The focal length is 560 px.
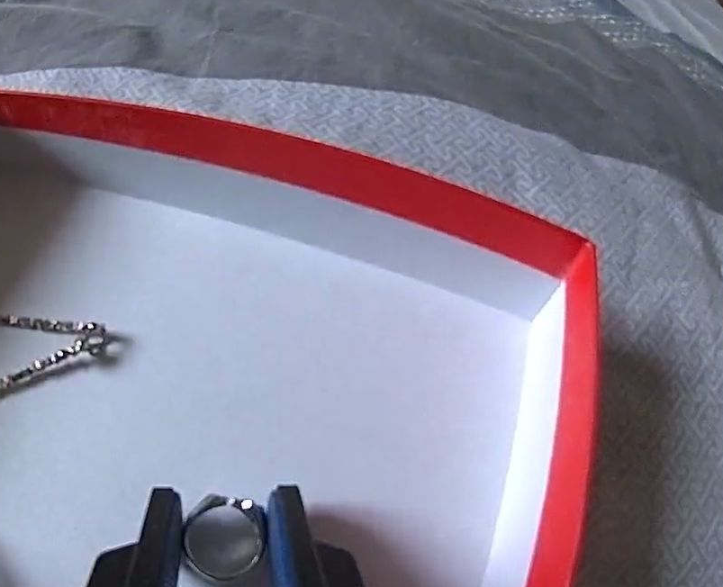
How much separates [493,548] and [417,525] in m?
0.021

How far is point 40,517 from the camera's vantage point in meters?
0.108

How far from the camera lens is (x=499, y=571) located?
0.115 metres

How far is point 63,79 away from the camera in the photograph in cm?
20.2

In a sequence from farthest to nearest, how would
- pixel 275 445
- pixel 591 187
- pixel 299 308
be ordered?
pixel 591 187 > pixel 299 308 > pixel 275 445

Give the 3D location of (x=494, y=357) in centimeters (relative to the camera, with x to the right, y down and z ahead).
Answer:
(3.9, 1.7, 15.5)

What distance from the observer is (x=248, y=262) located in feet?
0.522

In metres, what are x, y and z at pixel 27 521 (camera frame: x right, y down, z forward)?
(-0.078, 0.054, 0.106)

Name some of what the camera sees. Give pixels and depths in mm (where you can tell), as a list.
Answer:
- white floor (323, 330): 151 mm
- silver ring (226, 539)

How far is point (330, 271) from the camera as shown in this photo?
0.531 ft

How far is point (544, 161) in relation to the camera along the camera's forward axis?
0.690ft

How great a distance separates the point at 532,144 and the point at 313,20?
12.5 cm

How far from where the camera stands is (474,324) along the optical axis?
0.160 meters

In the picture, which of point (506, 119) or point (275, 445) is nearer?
point (275, 445)

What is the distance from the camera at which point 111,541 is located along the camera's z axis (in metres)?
0.109

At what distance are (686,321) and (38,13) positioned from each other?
1.095 feet

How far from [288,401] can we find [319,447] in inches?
0.56

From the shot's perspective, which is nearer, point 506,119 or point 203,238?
point 203,238
